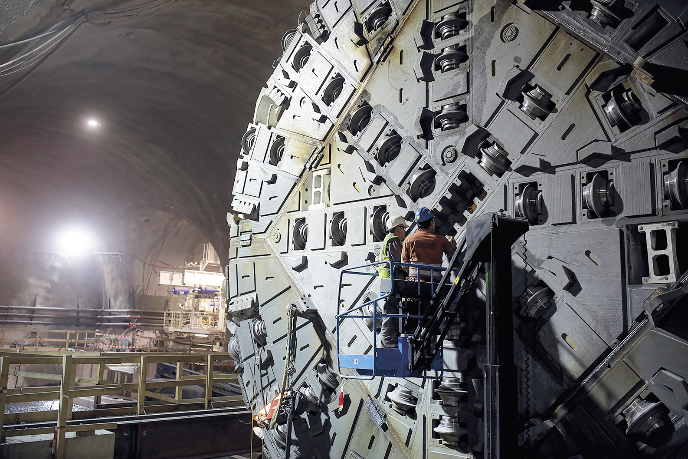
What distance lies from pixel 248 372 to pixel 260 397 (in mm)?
569

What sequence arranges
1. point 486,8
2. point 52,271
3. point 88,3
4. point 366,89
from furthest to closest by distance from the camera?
point 52,271, point 88,3, point 366,89, point 486,8

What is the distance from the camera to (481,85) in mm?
5777

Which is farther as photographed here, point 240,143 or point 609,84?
point 240,143

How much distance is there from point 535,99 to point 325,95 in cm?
354

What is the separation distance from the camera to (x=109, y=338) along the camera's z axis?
22.4 m

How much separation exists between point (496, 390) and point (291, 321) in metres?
4.05

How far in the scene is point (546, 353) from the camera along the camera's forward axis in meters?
4.93

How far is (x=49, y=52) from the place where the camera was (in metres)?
10.9

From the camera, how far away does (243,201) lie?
9141 millimetres

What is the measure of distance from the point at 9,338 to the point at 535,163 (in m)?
21.7

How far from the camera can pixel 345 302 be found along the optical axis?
7066mm

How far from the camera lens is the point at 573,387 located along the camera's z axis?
185 inches

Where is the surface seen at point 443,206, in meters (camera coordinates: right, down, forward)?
(1.16, -0.26, 6.02)

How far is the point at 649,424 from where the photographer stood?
4.16 m

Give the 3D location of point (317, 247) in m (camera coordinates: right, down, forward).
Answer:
(-0.40, 0.27, 7.76)

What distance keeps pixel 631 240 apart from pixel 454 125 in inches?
91.8

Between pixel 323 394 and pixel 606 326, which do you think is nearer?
pixel 606 326

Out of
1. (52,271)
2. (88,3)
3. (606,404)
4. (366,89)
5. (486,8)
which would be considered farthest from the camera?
(52,271)

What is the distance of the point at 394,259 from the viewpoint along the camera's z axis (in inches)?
237

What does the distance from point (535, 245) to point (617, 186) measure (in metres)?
0.92

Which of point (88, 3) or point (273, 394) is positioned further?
point (88, 3)

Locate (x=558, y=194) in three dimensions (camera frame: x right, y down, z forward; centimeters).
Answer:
(210, -34, 502)
